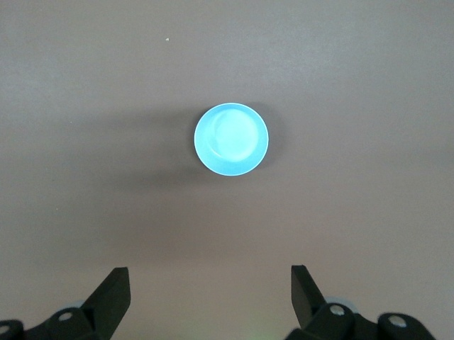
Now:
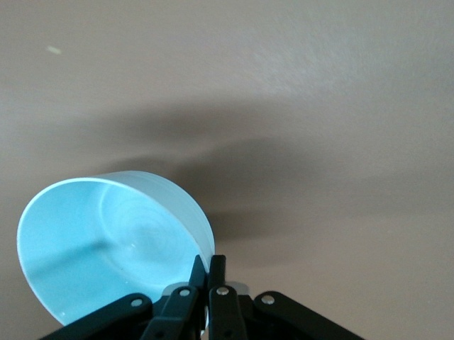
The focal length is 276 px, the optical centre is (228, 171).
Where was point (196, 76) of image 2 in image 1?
[241, 57]
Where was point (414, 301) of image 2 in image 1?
[339, 182]
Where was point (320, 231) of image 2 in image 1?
[294, 140]
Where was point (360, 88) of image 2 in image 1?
[317, 69]
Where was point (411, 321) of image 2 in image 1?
[337, 193]
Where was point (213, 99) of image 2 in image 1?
[248, 69]
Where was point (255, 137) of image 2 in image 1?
[267, 89]
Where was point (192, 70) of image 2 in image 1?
[240, 53]
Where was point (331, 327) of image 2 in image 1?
on the gripper
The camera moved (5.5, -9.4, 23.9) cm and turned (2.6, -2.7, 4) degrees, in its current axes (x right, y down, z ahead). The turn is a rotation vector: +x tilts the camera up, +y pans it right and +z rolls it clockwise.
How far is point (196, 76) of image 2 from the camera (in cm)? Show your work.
In image 1: (241, 57)
Lens distortion: small
Without the rotation = (241, 57) rotated by (-2.6, 2.7, -4) degrees = (246, 70)
Shift in x = 246 - 196 = 50 px
Pixels from centre = 246 - 228 = 18 px
Depth = (focal length * move right - pixels from centre * move ahead) / shift = (276 * 5.5 - 18 * 23.9) / 50 = (1518 - 430.2) / 50 = 1087.8 / 50 = 21.8 cm
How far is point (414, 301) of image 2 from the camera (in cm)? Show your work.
In image 1: (339, 182)
Lens distortion: small
Without the rotation = (339, 182) rotated by (-2.6, 2.7, -4) degrees = (356, 187)
Shift in y = 187 - 301 = -114 px
Pixels from centre = 187 - 171 = 16 px
Depth = (focal length * move down - pixels from centre * move ahead) / shift = (276 * (-9.4) - 16 * 23.9) / (-114) = (-2594.4 - 382.4) / (-114) = -2976.8 / (-114) = 26.1 cm
